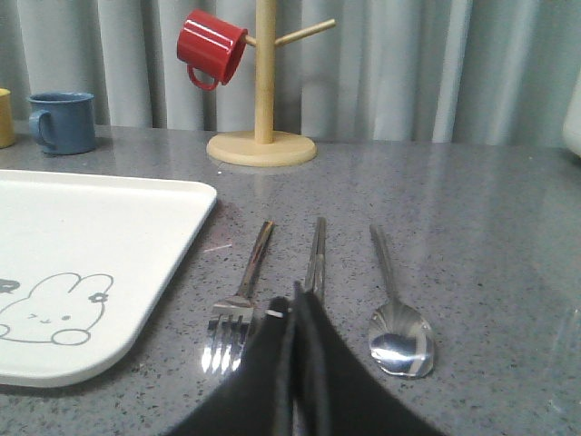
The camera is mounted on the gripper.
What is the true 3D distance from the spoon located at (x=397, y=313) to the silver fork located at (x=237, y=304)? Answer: 98 mm
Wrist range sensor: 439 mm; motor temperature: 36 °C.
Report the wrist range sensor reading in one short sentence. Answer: The wrist range sensor reads 439 mm.
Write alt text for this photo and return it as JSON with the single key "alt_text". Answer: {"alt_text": "A dark gripper over a speckled counter with a fork, a spoon and another utensil beside a white tray, with mugs and a wooden mug stand behind."}
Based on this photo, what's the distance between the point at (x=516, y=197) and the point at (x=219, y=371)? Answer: 389 mm
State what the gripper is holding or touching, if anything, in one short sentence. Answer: The gripper is in front of the middle utensil, but it isn't clear whether it is touching or holding it.
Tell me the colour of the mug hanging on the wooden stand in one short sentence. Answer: The hanging mug is red.
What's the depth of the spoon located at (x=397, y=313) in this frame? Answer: 276 mm
